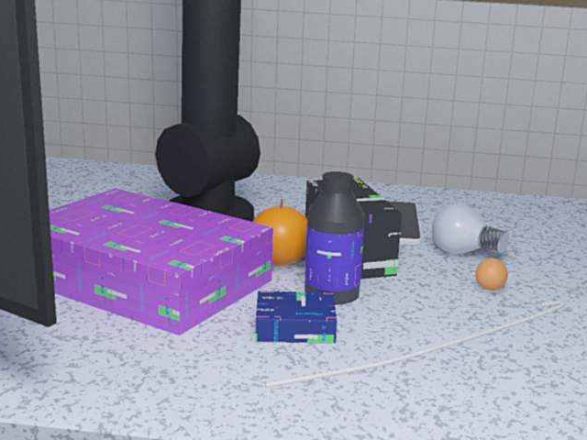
1. Tell me the distance from the camera to the bulb at (466, 231). Report lengths in millimeters.
The bulb at (466, 231) sits 918 mm from the camera.
2. How far is the ball at (492, 274) to the bulb at (466, 231) in millimeters?
From the ball at (492, 274) to the bulb at (466, 231) it is 90 mm.
3. What depth would a depth sensor at the camera report for the ball at (492, 274) in millimeters?
The range from the camera to the ball at (492, 274) is 840 mm.
4. Length of the straight line joining the box at (295, 317) and pixel (338, 238) in millimeters?
A string stretched from the box at (295, 317) to pixel (338, 238) would measure 97 mm.
5. camera distance: pixel (30, 292) less than the box at (295, 317)?
Yes.
6. Is the camera more than 510 mm away from pixel (250, 214)?
Yes.
7. Which of these two is further from the camera: pixel (317, 31), pixel (357, 280)?
Between pixel (317, 31) and pixel (357, 280), the greater distance from the camera belongs to pixel (317, 31).
